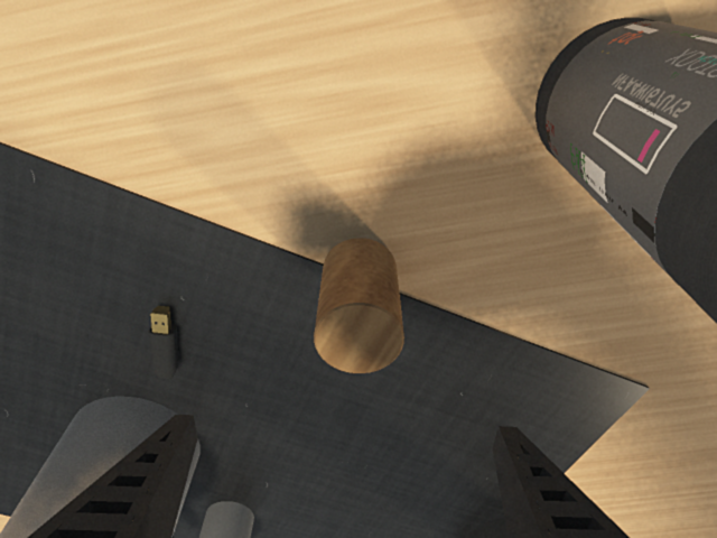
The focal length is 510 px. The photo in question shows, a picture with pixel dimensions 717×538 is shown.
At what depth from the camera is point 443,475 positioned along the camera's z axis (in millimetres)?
328

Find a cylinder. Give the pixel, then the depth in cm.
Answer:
(359,307), 19.3 cm

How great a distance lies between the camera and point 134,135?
0.217m

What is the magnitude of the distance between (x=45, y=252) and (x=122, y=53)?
0.350 feet

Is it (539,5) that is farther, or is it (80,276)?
(80,276)

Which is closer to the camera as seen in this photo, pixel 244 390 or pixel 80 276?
pixel 80 276

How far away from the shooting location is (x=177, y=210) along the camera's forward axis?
0.766 ft

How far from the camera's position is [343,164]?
8.77 inches

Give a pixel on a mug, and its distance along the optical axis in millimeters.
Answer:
[89,457], 258 millimeters

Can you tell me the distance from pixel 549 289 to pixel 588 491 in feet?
0.561

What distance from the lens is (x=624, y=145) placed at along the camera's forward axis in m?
0.138

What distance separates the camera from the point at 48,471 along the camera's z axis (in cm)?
25.7

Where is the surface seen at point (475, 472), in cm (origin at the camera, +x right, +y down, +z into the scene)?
(7.5, 13.1, 32.6)

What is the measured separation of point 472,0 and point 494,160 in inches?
2.53

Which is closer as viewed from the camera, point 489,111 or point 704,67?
point 704,67

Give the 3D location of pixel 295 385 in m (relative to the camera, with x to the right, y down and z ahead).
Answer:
(-0.036, 0.066, 0.288)

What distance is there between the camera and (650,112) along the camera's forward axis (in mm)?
132

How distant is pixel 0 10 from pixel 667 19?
0.830 ft

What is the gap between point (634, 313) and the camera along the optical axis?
0.862 ft
